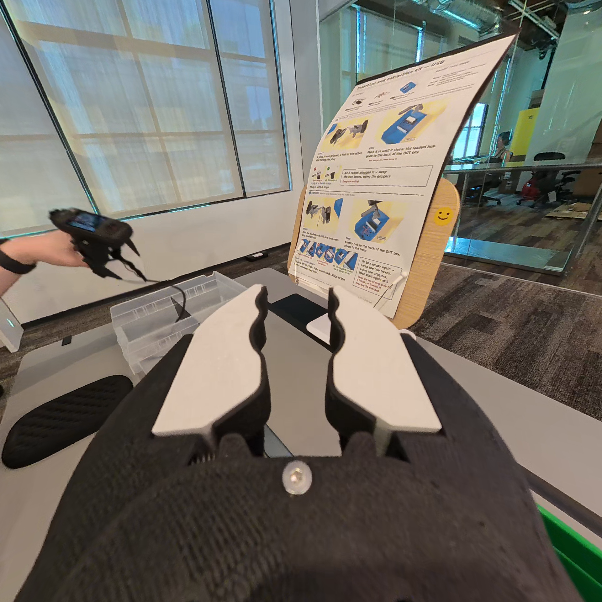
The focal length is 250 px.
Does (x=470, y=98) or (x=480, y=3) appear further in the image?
(x=480, y=3)

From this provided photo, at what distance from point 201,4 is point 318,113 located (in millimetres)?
1413

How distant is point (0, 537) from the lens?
31.6 centimetres

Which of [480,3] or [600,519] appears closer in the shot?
[600,519]

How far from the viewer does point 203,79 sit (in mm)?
2559

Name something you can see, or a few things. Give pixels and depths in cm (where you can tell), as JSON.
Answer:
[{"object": "clear bin", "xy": [156, 316]}, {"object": "wooden stand", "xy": [426, 270], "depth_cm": 36.9}, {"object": "instruction sheet", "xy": [384, 182], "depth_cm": 41.0}, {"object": "grey tabletop", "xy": [488, 407]}]

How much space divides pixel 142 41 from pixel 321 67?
1851 mm

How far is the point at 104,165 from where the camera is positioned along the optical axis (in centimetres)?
229.6

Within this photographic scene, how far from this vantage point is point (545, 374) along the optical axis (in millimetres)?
1322

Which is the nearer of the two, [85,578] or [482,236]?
[85,578]

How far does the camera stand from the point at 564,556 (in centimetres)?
21.0

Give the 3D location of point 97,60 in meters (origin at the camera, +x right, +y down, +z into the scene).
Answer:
(-1.670, -1.973, 2.068)

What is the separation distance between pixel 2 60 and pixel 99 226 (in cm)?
275.5

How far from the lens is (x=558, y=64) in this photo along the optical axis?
4066 millimetres

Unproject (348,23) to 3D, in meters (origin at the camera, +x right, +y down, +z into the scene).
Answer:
(0.623, -3.643, 3.314)

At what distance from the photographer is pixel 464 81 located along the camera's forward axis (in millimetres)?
354

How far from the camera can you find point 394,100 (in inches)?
17.11

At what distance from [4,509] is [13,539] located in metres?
0.058
